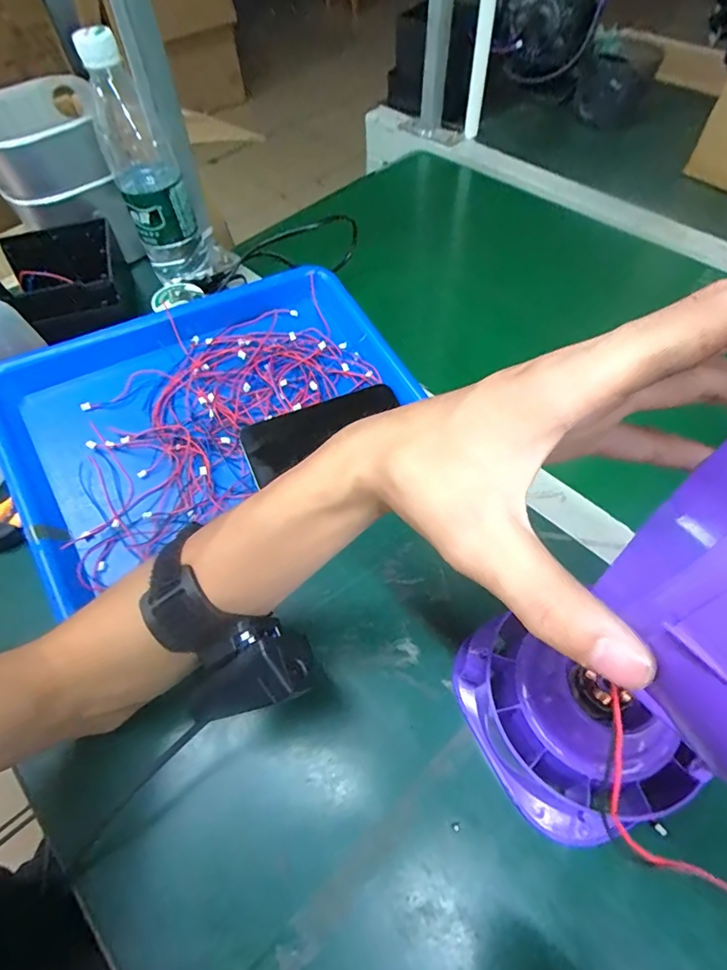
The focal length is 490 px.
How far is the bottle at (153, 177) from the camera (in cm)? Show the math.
Endpoints: (84, 27), (195, 282)
Physical size ≈ 28.7 cm
Size in pixels = √((195 − 84)² + (282 − 27)²) = 278 px
Distance from the camera = focal length × physical size / size in pixels = 490 × 28.7 / 278 = 50.6 cm
